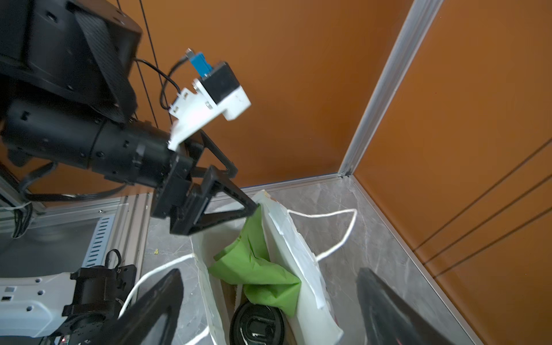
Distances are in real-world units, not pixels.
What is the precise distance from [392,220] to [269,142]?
1.603ft

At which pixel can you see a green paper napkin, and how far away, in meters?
(256,269), 0.284 meters

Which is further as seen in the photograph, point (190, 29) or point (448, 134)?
point (448, 134)

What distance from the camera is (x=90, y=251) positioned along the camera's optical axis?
48.2cm

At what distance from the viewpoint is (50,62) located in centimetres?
12.3

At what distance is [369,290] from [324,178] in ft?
2.408

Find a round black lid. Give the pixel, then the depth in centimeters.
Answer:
[256,324], 30.2 centimeters

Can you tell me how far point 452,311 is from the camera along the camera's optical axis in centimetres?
47.9

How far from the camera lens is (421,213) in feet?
1.853

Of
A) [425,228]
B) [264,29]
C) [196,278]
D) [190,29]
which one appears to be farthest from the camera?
[425,228]

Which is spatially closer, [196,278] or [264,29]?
[264,29]

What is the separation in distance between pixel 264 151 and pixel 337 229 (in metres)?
0.329

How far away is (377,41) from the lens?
51.4cm

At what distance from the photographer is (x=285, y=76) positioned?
1.654 feet

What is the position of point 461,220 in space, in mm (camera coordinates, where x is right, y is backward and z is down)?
(470, -474, 120)

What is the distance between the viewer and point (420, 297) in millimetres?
492

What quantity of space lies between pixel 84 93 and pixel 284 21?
0.415 metres

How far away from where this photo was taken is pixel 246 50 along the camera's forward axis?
439 mm

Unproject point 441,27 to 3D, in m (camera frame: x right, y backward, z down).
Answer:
(0.412, -0.463, -0.314)
